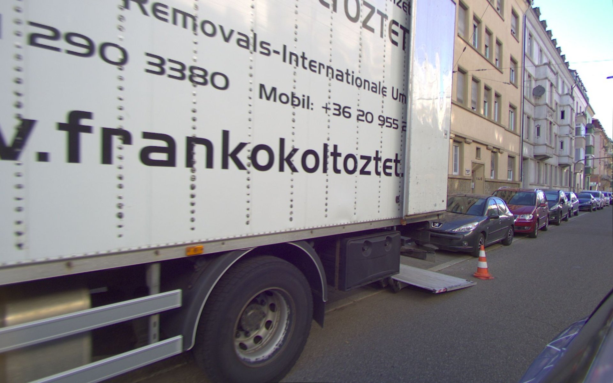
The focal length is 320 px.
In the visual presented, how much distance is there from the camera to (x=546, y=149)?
26695 millimetres

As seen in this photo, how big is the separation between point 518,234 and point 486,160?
29.6 feet

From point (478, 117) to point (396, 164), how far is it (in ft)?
54.9

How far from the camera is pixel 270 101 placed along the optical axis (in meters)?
2.35

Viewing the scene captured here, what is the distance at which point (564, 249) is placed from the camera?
8291mm

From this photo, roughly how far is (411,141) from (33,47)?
10.4 feet

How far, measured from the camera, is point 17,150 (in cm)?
141

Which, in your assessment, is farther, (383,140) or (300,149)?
(383,140)

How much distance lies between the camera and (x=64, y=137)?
60.6 inches

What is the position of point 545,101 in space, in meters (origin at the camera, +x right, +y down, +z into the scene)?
(20.47, -6.96, 26.66)

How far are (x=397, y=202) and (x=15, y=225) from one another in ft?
10.4

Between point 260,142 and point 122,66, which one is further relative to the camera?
point 260,142

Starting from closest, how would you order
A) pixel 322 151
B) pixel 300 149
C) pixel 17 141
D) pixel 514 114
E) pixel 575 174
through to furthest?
pixel 17 141 → pixel 300 149 → pixel 322 151 → pixel 514 114 → pixel 575 174

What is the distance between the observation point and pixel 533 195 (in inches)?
477

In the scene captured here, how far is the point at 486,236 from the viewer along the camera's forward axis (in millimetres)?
7785

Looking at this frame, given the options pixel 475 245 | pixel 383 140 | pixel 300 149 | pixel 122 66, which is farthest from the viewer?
pixel 475 245

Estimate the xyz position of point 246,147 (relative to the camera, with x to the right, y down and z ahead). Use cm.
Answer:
(-39, -27, 224)

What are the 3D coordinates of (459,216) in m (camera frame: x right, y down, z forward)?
(3.80, 0.66, 7.67)

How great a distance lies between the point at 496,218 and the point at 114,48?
8.89m

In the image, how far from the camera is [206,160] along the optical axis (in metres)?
2.06

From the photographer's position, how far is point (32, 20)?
1.41m

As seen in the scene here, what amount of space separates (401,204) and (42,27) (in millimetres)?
3287

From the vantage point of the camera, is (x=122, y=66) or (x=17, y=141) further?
(x=122, y=66)
